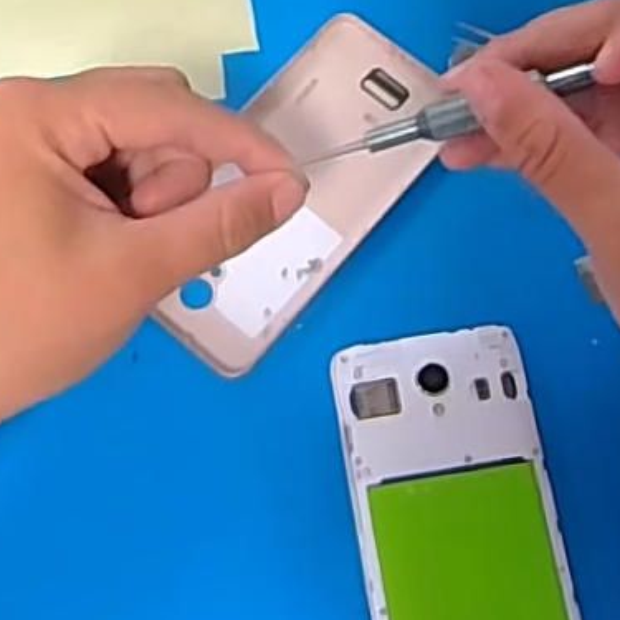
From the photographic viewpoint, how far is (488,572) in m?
0.332

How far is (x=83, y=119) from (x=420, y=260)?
0.147 m

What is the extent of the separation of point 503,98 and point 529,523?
6.06 inches

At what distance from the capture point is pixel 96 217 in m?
0.272

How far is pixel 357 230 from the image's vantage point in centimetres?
37.2

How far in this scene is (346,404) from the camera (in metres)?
0.352

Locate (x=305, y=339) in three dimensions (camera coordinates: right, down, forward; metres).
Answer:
(-0.002, 0.011, 0.362)

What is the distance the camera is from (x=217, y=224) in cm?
28.1

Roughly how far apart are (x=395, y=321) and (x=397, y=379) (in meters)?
0.023

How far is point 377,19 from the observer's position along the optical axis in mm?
401

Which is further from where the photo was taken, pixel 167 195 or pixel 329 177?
pixel 329 177

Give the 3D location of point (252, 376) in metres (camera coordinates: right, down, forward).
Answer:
(-0.021, 0.024, 0.358)

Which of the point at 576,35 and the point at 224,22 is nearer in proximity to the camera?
the point at 576,35

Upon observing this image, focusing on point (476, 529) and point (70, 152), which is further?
point (476, 529)

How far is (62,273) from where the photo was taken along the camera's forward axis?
0.264 metres

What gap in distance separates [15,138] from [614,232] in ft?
0.531

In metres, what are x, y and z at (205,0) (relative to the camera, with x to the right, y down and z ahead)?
(-0.044, -0.131, 0.409)

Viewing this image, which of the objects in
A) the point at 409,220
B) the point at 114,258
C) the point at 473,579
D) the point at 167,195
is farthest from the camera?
the point at 409,220

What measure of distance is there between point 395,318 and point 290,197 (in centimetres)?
8.5

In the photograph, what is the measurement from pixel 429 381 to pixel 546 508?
0.060 meters

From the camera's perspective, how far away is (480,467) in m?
0.344

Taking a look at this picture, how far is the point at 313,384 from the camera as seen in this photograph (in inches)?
14.09

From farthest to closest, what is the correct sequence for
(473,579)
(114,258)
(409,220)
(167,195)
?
1. (409,220)
2. (473,579)
3. (167,195)
4. (114,258)
